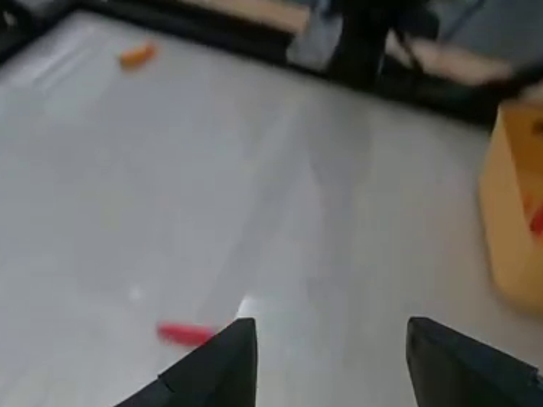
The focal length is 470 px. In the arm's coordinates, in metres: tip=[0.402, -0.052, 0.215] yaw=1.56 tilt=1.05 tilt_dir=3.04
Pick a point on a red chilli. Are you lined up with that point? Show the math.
Red chilli: at (185, 334)
Spot straight below the gripper: below the picture
Offset right in the picture ≈ -0.053 m
Offset up in the picture ≈ 0.123 m
Picture right, in the arm's axes = (cos(yaw), sin(yaw)) = (cos(1.56), sin(1.56)) = (0.011, 1.000)
Picture up, in the arm's axes = (-sin(yaw), cos(yaw)) = (-1.000, 0.011)
Move = offset right · picture right + offset up · picture up = -0.053 · (0.011, 1.000) + 0.123 · (-1.000, 0.011) = (-0.124, -0.052) m
Goal = tip + move = (0.402, -0.052) + (-0.124, -0.052) = (0.278, -0.104) m
Length of the move = √((-0.124)² + (-0.052)²) = 0.134 m
Lined up (within 0.02 m)? 0.134 ≥ 0.02, so no
